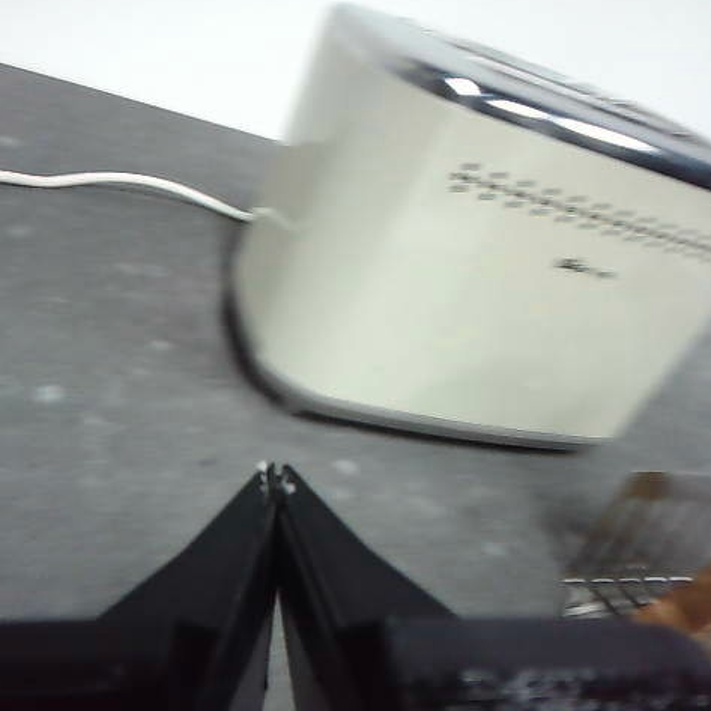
### how far till the fingertips are even with the rack @ (642, 552)
Measure in centimetres.
18.8cm

### Before grasping the rack @ (642, 552), should you move the gripper right? Yes or no?
yes

### In the image seen by the wrist camera, must the arm shift upward or downward to aim at the rack @ (642, 552)?
down

### Measure the sideways offset of the toaster @ (460, 275) from the jaws. Measure in centimetres.
right 8.3cm

